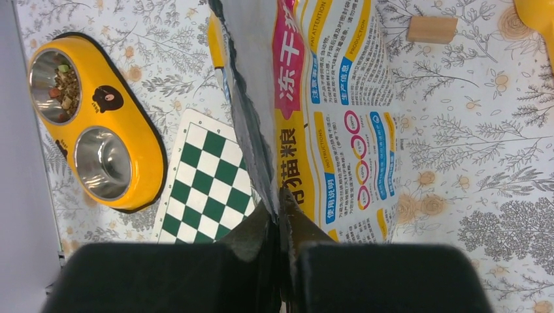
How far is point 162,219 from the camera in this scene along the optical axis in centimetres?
54.5

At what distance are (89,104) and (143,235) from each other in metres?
0.27

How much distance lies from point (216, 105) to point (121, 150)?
22.0 centimetres

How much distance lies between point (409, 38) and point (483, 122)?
0.14 metres

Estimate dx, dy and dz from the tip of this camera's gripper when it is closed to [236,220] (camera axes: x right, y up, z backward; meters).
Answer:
(-0.075, -0.087, -0.342)

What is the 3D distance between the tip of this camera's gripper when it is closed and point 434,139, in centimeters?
30.9

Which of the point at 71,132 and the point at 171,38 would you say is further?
the point at 71,132

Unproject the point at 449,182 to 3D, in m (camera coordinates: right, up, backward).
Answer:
(0.229, -0.030, -0.377)

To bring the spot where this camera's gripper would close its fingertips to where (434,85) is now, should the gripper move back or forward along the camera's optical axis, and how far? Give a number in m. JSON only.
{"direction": "forward", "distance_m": 0.215}

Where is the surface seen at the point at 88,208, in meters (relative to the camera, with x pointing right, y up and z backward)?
(-0.416, -0.107, -0.609)

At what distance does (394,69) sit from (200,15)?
312 millimetres

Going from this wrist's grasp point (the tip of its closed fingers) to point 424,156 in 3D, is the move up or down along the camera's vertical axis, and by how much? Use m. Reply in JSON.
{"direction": "up", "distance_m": 0.023}

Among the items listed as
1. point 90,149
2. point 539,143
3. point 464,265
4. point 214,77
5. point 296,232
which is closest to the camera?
point 464,265

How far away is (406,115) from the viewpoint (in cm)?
38.0

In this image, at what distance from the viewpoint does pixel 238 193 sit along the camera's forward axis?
18.97 inches

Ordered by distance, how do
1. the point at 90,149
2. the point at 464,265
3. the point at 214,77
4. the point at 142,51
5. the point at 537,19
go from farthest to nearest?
the point at 90,149, the point at 142,51, the point at 214,77, the point at 537,19, the point at 464,265

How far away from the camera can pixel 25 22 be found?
0.58 m

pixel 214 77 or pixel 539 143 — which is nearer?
pixel 539 143

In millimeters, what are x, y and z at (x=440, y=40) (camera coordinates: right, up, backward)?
(193, 144, -335)

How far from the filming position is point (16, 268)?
2.135 feet

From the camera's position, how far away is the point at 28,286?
2.209ft

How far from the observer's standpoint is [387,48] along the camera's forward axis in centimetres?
37.4

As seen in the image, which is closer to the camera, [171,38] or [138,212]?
[171,38]

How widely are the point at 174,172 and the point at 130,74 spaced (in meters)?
0.20

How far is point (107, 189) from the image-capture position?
0.54 metres

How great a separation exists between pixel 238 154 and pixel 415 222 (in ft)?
0.94

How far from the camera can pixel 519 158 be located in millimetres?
347
